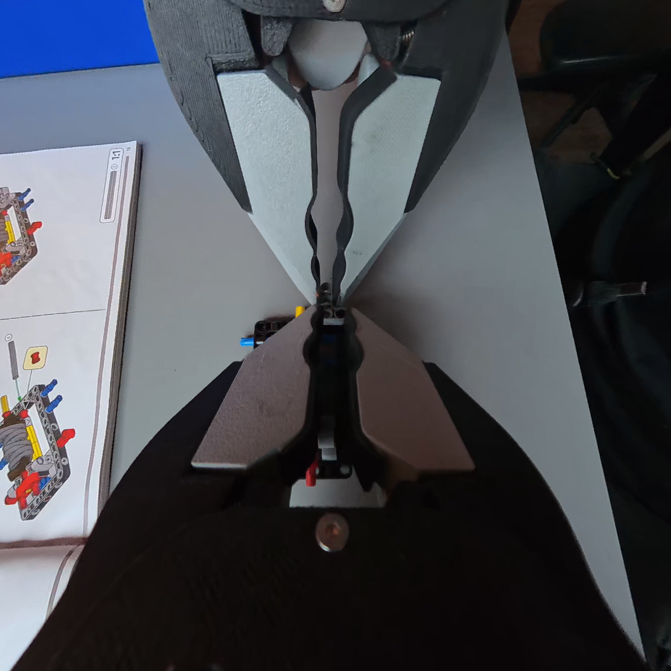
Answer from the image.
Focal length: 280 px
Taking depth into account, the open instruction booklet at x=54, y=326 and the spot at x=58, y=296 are 2.1 centimetres apart.
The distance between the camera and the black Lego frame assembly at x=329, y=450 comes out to 14.0 centimetres.
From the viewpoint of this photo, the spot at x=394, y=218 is 11.2 centimetres away.
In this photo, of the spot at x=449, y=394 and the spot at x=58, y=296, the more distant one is the spot at x=58, y=296.
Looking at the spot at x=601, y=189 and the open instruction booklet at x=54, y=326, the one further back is the spot at x=601, y=189.
